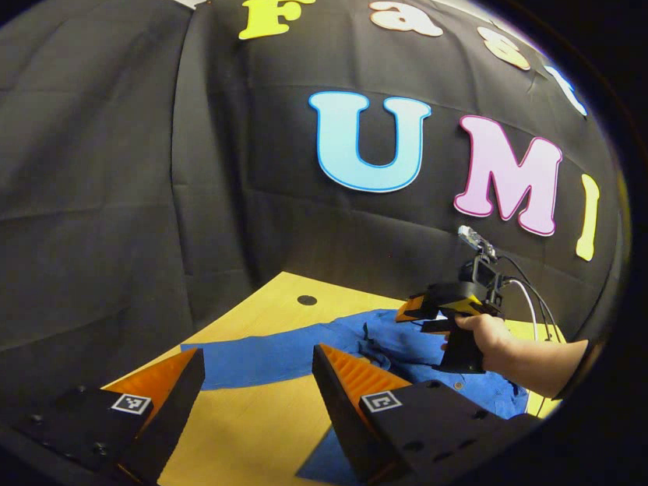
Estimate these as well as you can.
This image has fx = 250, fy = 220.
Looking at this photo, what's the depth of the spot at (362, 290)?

29.2 in

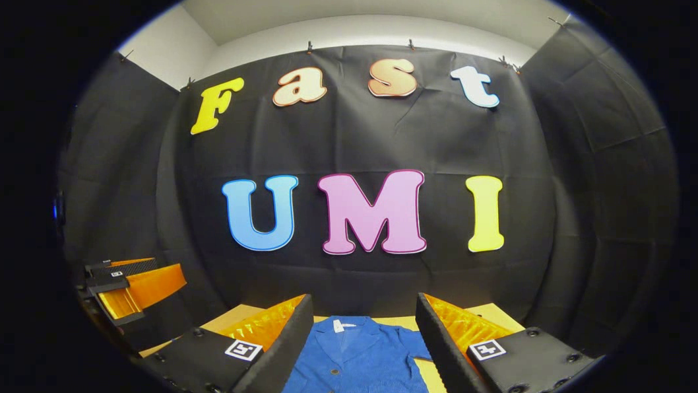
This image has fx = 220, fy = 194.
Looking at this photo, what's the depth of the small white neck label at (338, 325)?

23.4 in

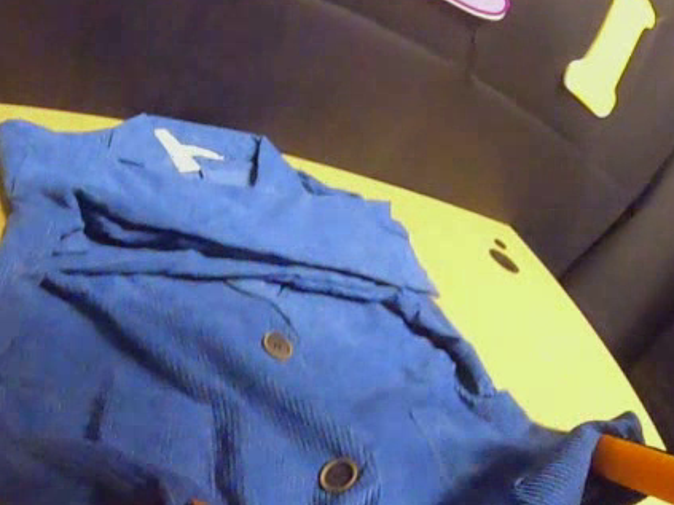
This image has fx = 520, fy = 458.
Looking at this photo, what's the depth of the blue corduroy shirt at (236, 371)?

10.3 in

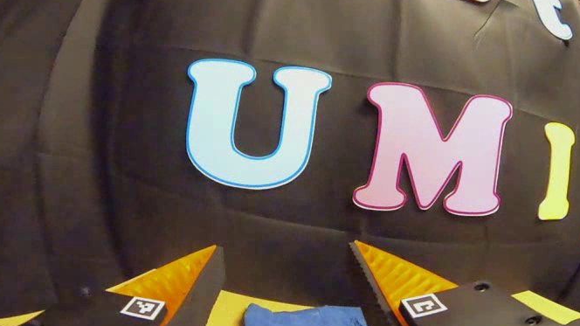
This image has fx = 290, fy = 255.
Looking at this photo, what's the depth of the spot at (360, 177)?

21.9 in

